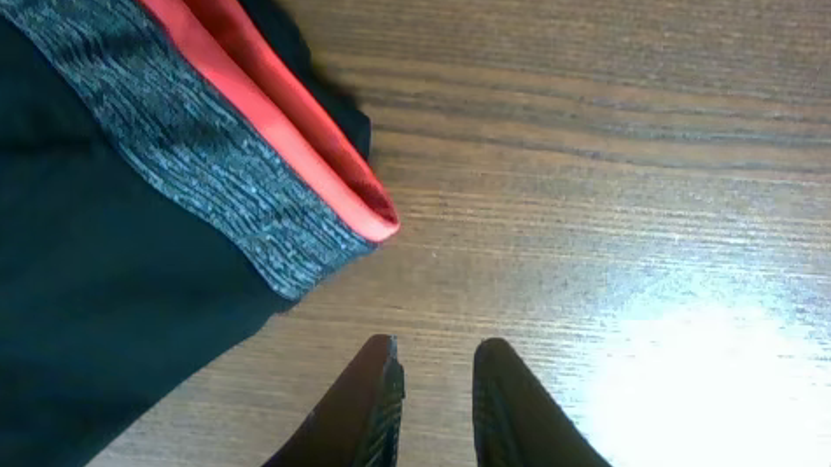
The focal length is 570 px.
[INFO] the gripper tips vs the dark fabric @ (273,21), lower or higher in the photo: Lower
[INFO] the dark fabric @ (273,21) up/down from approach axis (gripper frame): Up by 2.9 cm
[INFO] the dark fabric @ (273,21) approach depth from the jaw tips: 14.1 cm
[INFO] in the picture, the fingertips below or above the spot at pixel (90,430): Above
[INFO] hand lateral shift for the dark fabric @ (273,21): Left by 6.1 cm
